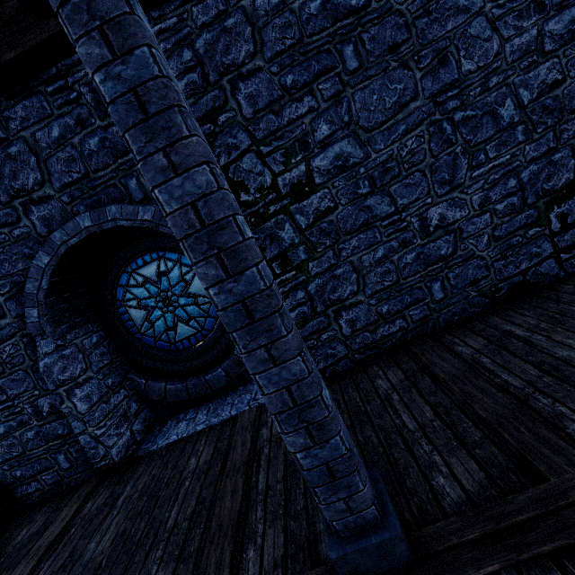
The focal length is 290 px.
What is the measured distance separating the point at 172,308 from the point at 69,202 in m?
2.42

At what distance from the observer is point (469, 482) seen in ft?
7.72

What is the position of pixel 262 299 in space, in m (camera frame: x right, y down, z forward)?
(-0.15, 0.07, 1.69)

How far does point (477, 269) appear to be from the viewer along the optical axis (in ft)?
14.6

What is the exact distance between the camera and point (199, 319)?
578 centimetres

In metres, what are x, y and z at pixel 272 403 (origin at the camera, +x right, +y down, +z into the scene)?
(-0.09, 0.74, 1.83)

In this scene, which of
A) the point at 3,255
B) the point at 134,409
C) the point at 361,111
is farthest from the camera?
the point at 134,409

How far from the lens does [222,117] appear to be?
4.02 metres

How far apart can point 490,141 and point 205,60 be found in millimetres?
4127

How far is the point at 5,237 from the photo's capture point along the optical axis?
4.33 m

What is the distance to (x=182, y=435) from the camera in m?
5.05

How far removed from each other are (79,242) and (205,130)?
2489 millimetres

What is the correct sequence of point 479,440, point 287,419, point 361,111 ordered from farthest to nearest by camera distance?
point 361,111 > point 479,440 > point 287,419

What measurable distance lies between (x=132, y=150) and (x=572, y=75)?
5746 mm

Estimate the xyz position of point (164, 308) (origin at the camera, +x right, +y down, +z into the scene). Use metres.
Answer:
(-2.45, 0.42, 5.73)

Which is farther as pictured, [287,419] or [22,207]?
[22,207]

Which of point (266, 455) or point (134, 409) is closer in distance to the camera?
point (266, 455)

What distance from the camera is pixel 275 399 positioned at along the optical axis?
1.81m

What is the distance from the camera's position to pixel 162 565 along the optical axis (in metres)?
2.89

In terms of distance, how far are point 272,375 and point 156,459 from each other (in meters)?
4.31

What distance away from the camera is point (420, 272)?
446cm

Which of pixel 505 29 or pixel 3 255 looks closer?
pixel 505 29

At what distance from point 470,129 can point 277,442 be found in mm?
5099
